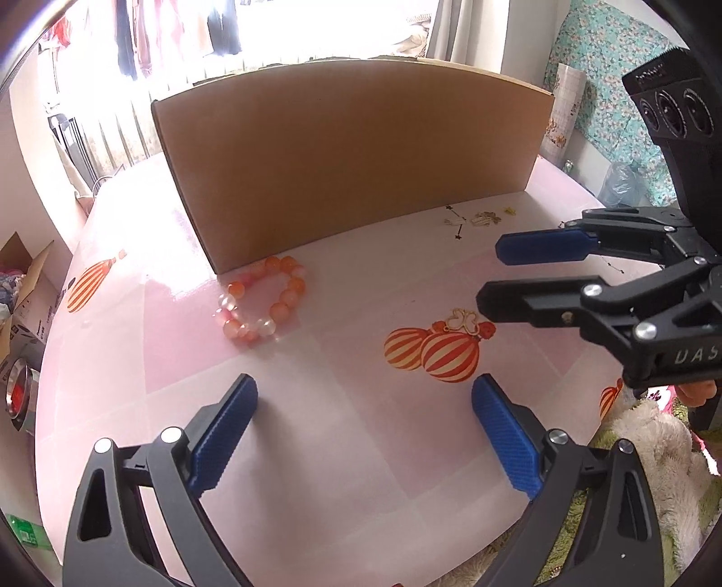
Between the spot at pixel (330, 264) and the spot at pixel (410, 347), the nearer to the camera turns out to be the spot at pixel (410, 347).
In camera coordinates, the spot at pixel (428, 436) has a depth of 11 centimetres.
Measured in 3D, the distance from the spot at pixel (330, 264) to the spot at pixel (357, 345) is 6 centimetres.
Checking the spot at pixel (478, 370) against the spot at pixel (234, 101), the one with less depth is the spot at pixel (234, 101).
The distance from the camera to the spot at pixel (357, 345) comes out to 14 centimetres.
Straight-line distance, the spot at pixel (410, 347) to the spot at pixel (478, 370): 4 centimetres.
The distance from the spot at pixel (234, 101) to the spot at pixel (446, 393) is 17 centimetres.
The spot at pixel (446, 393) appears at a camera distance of 12 centimetres.
